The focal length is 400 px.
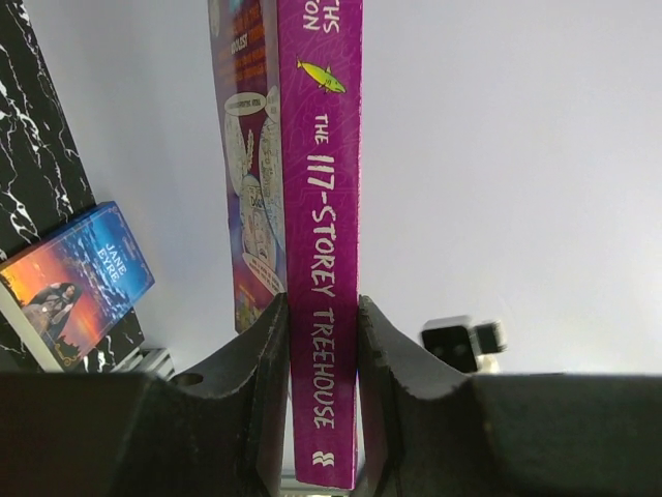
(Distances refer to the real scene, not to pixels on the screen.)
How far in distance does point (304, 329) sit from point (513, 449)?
0.343 feet

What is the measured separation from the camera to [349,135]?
111mm

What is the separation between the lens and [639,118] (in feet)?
1.56

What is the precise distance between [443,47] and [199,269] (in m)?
0.48

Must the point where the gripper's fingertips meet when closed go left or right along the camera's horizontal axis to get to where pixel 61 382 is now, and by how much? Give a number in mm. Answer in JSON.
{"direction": "left", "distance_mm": 21}

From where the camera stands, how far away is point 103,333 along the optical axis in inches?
21.52

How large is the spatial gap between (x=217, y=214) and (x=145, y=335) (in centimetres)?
26.4

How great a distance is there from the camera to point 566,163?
19.98 inches

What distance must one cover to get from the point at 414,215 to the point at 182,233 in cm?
35.6

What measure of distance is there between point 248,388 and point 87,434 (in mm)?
36

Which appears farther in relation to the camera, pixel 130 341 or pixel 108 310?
pixel 130 341

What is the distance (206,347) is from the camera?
0.71 metres

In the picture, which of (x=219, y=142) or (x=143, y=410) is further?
(x=219, y=142)

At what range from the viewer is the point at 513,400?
34mm

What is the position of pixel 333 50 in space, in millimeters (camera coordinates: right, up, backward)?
(0, 53, -105)

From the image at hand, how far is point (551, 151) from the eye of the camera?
1.659 feet

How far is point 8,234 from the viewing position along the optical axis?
460mm

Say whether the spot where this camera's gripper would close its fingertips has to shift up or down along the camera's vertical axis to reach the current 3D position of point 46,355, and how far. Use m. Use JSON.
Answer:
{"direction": "down", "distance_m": 0.102}

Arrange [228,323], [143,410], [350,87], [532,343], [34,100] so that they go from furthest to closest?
[228,323] > [532,343] > [34,100] > [350,87] > [143,410]

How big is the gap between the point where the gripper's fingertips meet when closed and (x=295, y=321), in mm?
20

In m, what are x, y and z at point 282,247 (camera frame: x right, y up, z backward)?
(-0.016, 0.001, -0.129)

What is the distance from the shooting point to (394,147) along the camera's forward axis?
0.54 metres

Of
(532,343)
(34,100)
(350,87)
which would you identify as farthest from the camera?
(532,343)

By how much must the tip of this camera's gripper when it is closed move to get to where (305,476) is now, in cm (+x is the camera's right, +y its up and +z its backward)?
(-0.8, -6.5, -0.1)

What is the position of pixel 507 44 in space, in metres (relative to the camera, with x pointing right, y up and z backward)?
(0.206, 0.246, -0.471)

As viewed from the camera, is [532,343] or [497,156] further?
[532,343]

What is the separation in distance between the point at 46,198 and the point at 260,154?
505 millimetres
